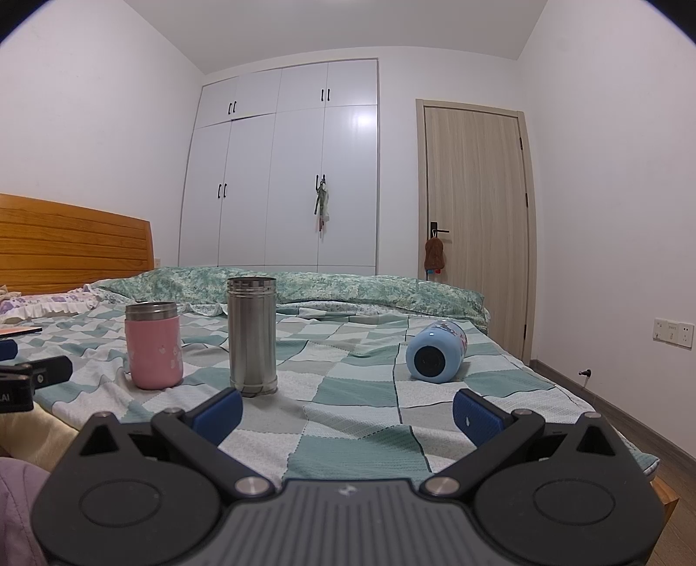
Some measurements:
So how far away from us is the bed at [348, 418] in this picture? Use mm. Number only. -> 306
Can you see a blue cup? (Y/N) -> Y
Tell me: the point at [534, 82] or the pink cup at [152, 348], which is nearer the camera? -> pink cup at [152, 348]
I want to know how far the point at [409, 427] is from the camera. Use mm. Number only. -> 255
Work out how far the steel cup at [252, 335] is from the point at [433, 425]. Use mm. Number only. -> 229
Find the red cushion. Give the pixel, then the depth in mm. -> no red cushion in this image
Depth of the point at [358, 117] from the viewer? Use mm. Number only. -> 2263
